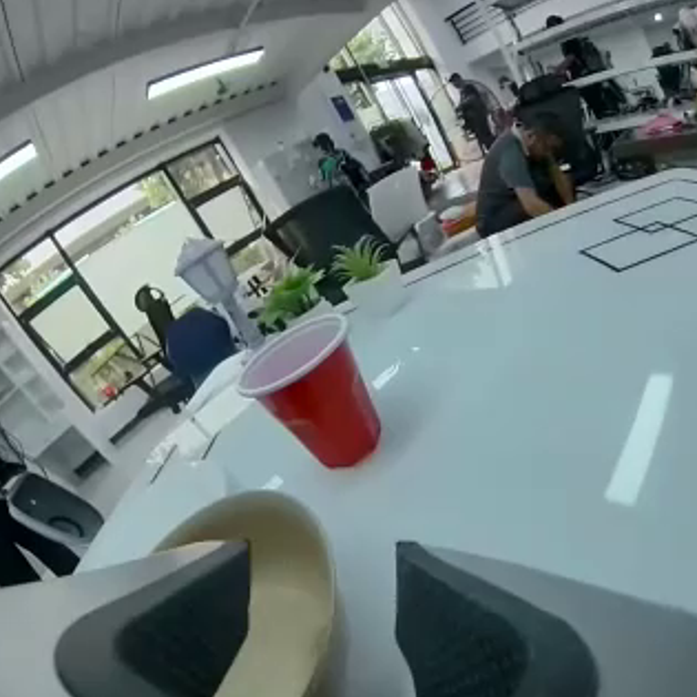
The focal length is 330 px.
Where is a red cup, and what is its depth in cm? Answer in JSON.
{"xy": [302, 377], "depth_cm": 16.7}
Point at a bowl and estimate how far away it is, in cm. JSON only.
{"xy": [290, 580], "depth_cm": 15.3}
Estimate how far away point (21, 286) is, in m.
3.131
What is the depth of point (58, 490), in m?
1.290
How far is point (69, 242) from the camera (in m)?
3.337
